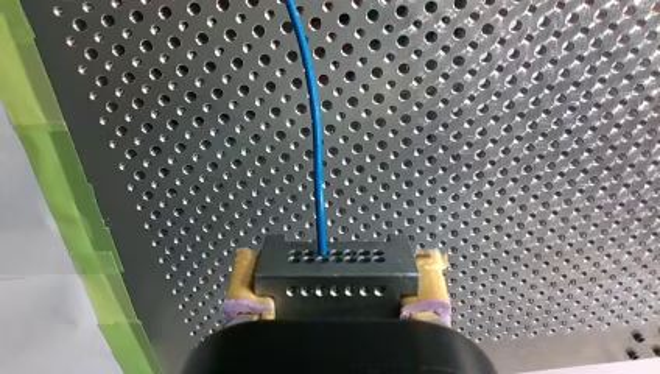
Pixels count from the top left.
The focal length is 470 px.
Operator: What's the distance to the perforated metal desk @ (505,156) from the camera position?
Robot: I'd say 15.3 in.
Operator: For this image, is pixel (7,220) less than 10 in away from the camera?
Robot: no
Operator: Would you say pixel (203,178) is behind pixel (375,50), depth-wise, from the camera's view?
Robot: yes
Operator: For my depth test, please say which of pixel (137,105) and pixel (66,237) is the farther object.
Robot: The farther one is pixel (66,237).
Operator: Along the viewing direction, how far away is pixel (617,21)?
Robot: Close to 13.1 in.
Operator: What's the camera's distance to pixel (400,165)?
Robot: It's 15.4 in away.
